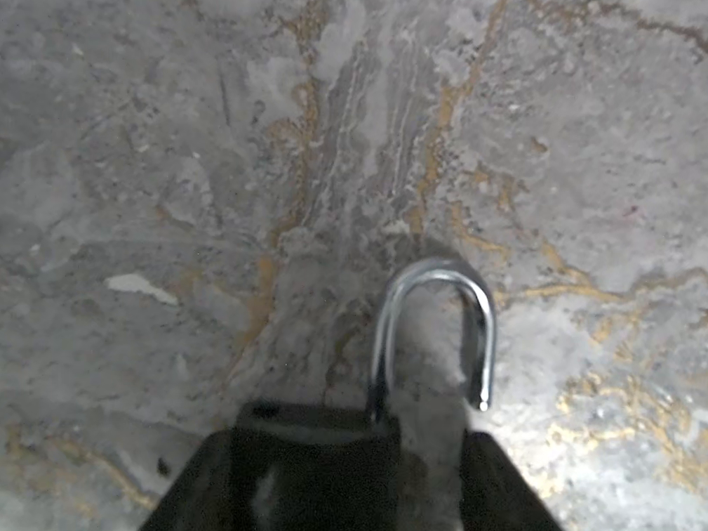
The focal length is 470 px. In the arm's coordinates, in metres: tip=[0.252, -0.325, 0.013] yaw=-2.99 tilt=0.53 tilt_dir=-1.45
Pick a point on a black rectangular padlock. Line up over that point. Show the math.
Black rectangular padlock: at (316, 501)
Spot straight below the gripper: (348, 469)
Error right in the picture ≈ -0.005 m
Error up in the picture ≈ -0.001 m
Picture right, in the arm's axes = (cos(yaw), sin(yaw)) = (cos(-2.99), sin(-2.99)) = (-0.989, -0.151)
Picture up, in the arm's axes = (-sin(yaw), cos(yaw)) = (0.151, -0.989)
Move = error right · picture right + error up · picture up = -0.005 · (-0.989, -0.151) + (-0.001) · (0.151, -0.989) = (0.005, 0.002) m
Goal = tip + move = (0.252, -0.325) + (0.005, 0.002) = (0.257, -0.323) m
Length of the move = √(0.005² + 0.002²) = 0.005 m
Lined up before moving (within 0.02 m)? 0.005 < 0.02, so yes
